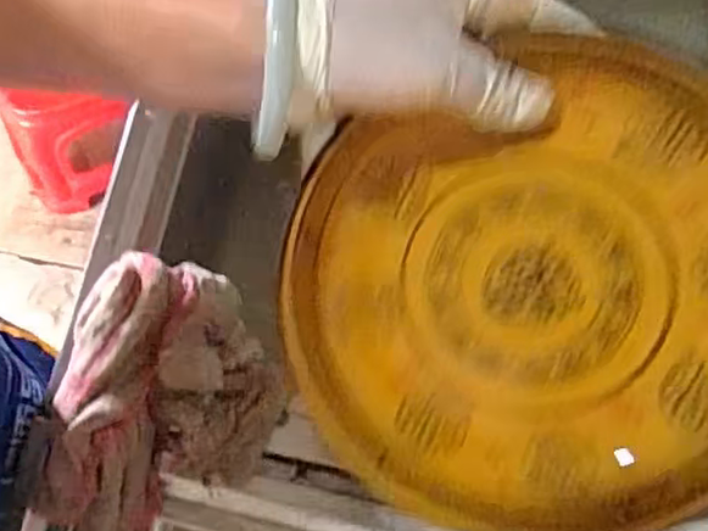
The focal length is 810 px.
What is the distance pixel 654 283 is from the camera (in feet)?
1.248

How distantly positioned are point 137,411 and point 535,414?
0.214 meters

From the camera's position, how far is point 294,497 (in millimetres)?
475

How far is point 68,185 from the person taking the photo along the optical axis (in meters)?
1.376

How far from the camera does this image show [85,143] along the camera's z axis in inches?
51.13

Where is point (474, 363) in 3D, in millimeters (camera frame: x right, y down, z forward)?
(57, 48, 398)

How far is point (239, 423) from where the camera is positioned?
47.3cm

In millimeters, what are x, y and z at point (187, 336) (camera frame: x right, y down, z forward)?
(-96, 41, 460)

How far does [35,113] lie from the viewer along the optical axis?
121.5cm

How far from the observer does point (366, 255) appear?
0.394 m

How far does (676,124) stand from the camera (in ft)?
1.145

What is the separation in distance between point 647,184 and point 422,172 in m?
0.098

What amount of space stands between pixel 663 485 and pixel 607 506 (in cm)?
2.6

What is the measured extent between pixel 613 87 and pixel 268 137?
0.144 m

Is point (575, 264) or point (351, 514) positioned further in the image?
point (351, 514)

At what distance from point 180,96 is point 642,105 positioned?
192mm

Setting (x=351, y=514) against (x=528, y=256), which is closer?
(x=528, y=256)

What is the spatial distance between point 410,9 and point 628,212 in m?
0.137

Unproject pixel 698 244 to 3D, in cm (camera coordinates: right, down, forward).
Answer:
(14.9, -0.9, 36.9)

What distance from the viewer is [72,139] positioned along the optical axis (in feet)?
4.210
